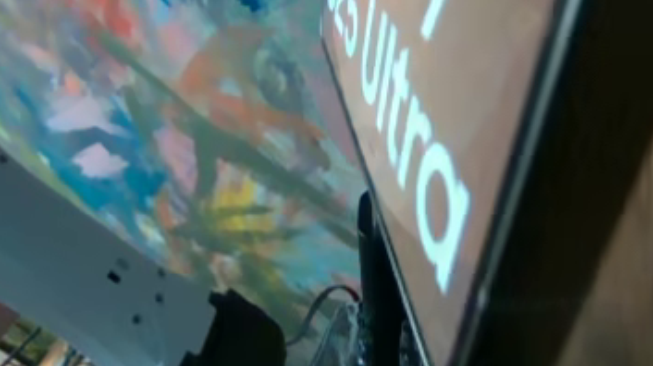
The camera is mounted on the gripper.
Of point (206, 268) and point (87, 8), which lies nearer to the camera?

Point (87, 8), by the look of it.

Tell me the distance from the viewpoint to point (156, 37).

Close to 1040 mm.

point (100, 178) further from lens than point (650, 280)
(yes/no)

yes

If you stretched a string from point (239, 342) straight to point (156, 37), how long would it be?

767 mm

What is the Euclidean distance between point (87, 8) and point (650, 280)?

roughly 986 mm

